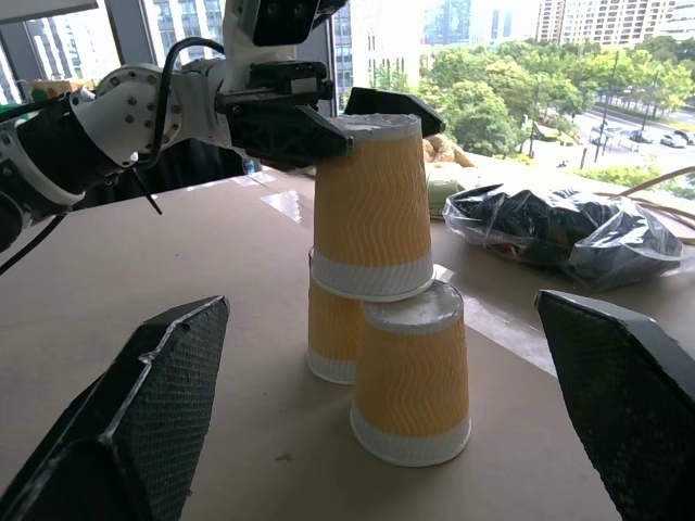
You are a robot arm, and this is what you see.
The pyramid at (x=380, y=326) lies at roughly 21.7 cm from the camera.
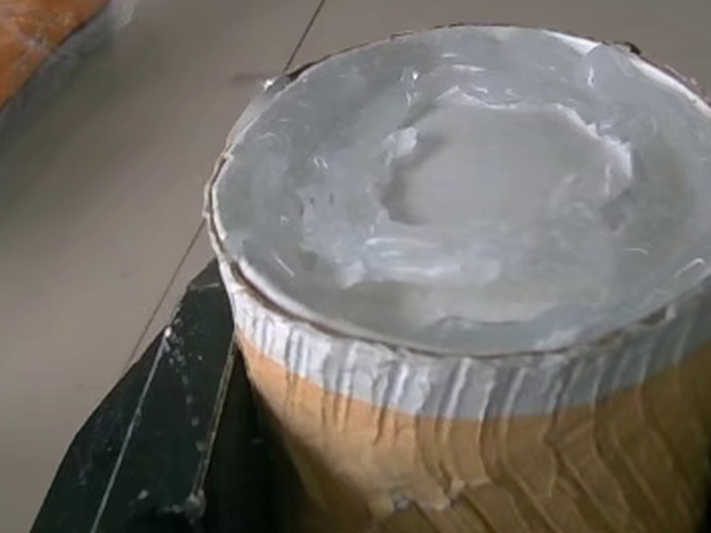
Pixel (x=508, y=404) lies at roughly 5.7 cm from the camera.
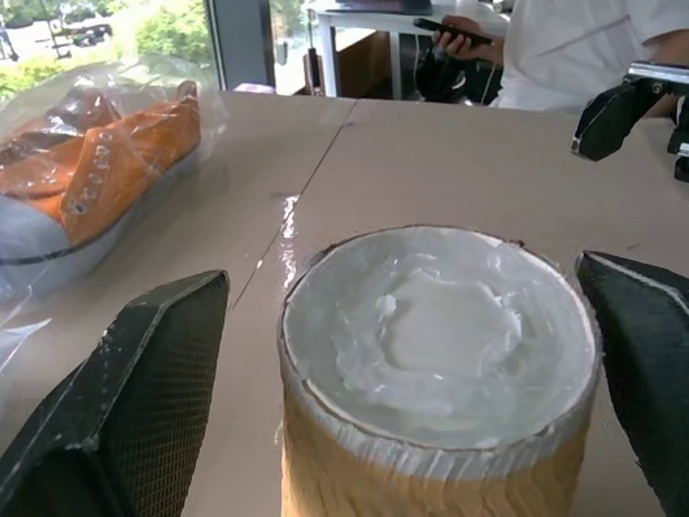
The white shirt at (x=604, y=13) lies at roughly 88.0 cm from the camera.
